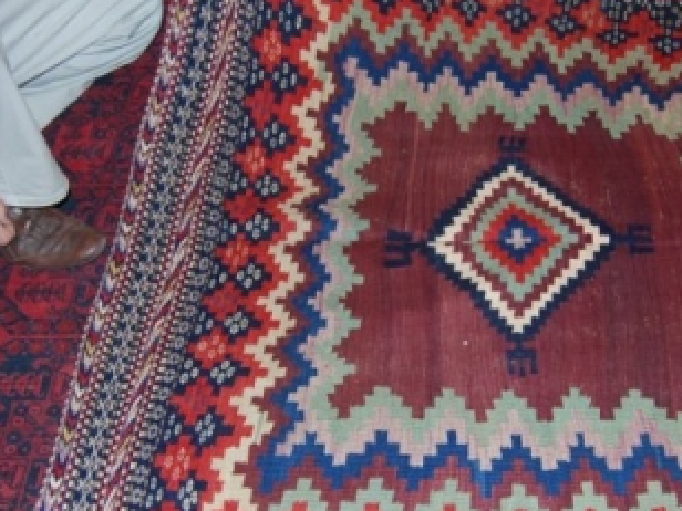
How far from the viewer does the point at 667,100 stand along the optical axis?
2010mm

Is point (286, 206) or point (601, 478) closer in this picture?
point (601, 478)

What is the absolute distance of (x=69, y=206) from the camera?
6.87ft

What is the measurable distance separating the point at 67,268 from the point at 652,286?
1140 mm

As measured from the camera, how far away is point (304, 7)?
2.01 m

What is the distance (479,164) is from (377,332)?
439 millimetres

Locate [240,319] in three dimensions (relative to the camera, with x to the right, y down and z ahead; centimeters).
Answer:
(-18, 11, 173)

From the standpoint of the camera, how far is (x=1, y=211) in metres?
1.84

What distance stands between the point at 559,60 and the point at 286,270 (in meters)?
0.77

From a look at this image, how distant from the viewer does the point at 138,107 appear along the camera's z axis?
225 cm

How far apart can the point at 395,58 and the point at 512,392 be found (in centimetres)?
79

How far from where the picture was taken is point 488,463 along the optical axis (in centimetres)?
153

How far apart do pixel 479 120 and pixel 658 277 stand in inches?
19.9

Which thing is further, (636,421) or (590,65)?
(590,65)

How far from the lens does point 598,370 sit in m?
1.61

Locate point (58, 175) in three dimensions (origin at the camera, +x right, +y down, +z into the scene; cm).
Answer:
(-55, -15, 197)

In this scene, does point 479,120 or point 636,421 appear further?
point 479,120

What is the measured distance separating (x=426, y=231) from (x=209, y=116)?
0.50 metres

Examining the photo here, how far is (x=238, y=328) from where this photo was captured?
172 cm

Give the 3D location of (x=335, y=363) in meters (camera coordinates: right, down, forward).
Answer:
(-0.01, 0.19, 1.66)

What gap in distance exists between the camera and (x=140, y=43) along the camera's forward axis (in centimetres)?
226
